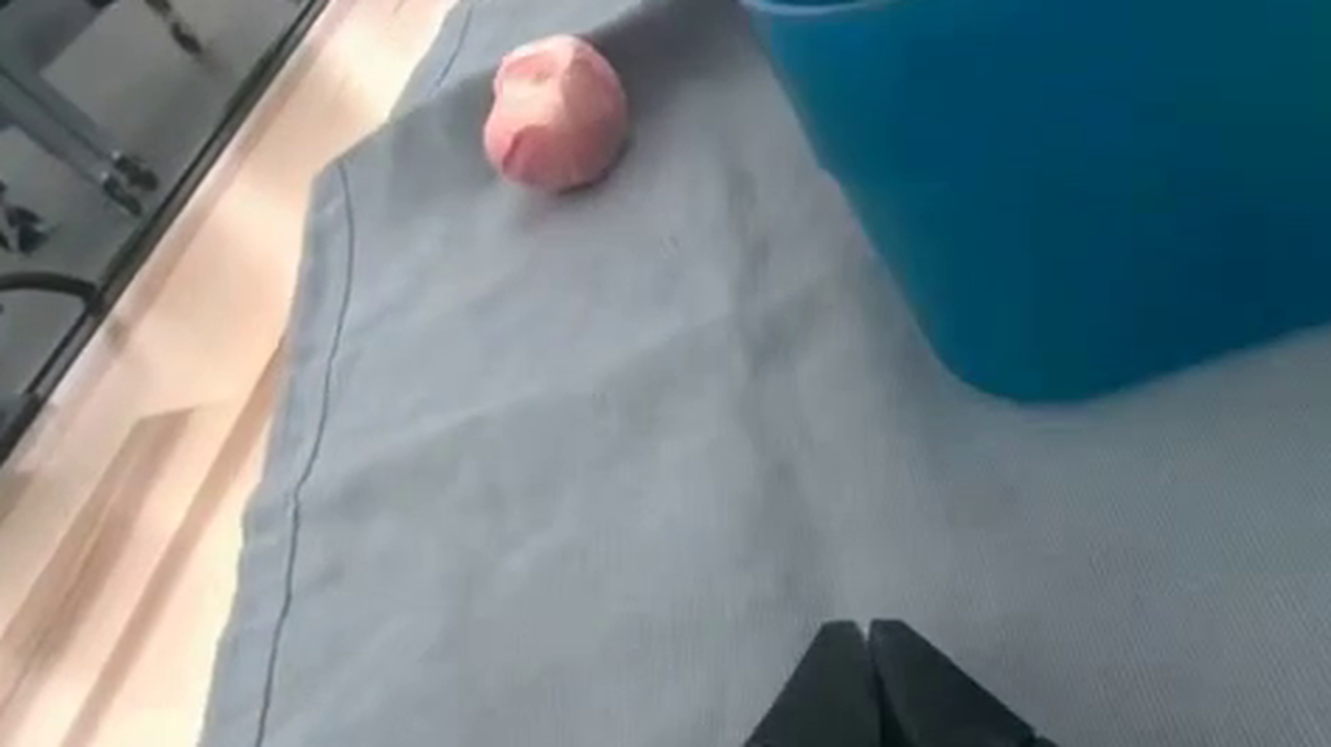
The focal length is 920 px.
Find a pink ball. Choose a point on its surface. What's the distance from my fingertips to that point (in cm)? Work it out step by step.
Where the fingertips would meet: pixel (863, 656), depth ≈ 10.9 cm
Pink ball: pixel (557, 124), depth ≈ 21.3 cm
Ahead = object depth - fingertip depth = 21.3 - 10.9 = 10.4 cm
Right of the fingertips ≈ -6.2 cm
Down from the fingertips ≈ -10.7 cm
Straight-line distance = sqrt(ahead^2 + right^2 + down^2) = sqrt(10.4^2 + (-6.2)^2 + (-10.7)^2) = 16.2 cm
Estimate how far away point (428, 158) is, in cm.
25.4
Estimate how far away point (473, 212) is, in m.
0.244
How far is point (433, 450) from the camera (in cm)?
19.3
